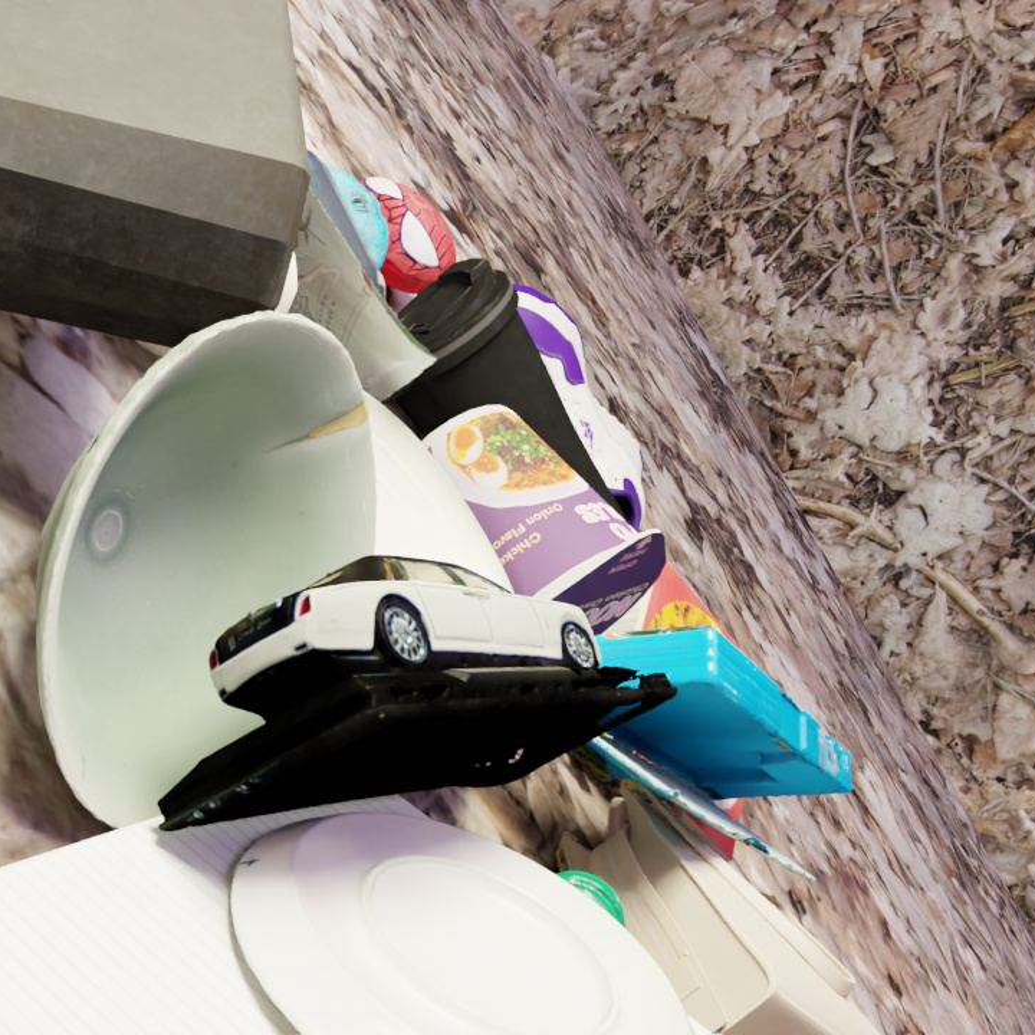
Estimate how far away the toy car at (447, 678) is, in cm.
45.3
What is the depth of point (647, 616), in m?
0.819
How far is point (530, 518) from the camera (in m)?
0.664
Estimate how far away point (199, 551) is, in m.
0.399
